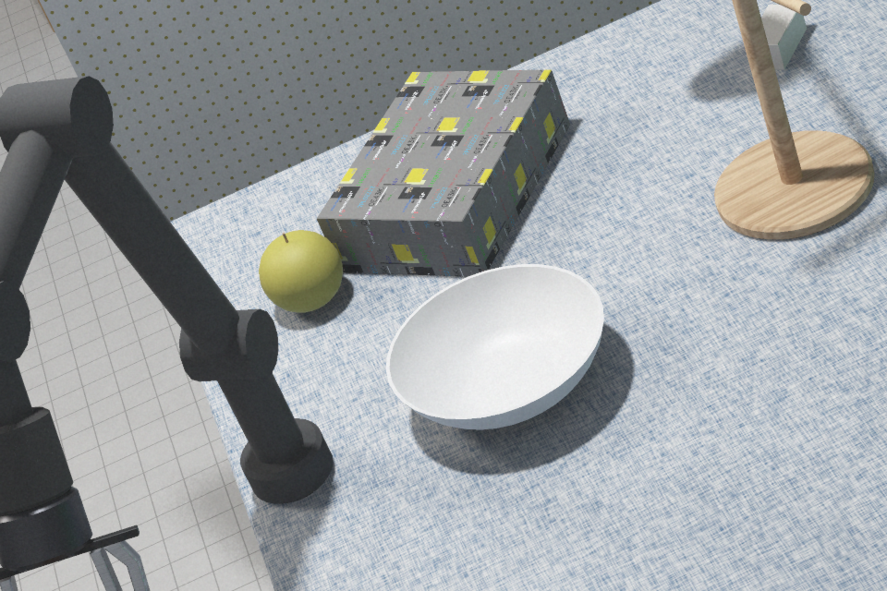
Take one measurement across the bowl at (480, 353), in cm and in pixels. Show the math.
True size ≈ 18.3 cm
Endpoints: (390, 384), (603, 313)
Size in pixels = √((603 - 390)² + (384 - 313)²) = 225 px
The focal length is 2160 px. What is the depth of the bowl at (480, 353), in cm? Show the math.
Distance = focal length · true size / size in pixels = 2160 · 18.3 / 225 = 175.7 cm
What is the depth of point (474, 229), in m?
1.889
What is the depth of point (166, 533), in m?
3.246
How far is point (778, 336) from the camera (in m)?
1.729
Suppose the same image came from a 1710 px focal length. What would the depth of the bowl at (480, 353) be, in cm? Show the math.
Distance = focal length · true size / size in pixels = 1710 · 18.3 / 225 = 139.1 cm
